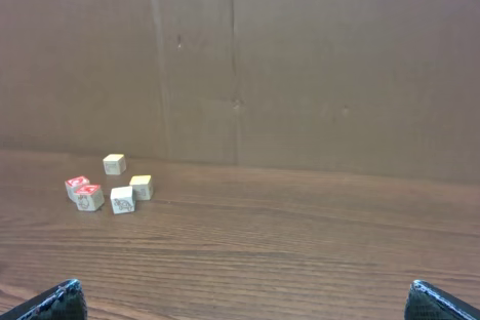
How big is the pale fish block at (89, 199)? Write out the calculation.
Actual size ≈ 3.9 cm
Edges: (89, 185), (89, 210)
Size in the image = 210 − 185 = 25 px
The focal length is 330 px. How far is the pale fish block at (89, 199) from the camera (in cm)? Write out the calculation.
Depth = focal length × actual size ÷ size in the image = 330 × 3.9 ÷ 25 = 51.5 cm
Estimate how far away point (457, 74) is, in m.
0.50
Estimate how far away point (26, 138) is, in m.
0.78
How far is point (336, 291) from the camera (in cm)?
34.7
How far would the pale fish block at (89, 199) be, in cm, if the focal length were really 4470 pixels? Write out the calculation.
Depth = focal length × actual size ÷ size in the image = 4470 × 3.9 ÷ 25 = 697.3 cm
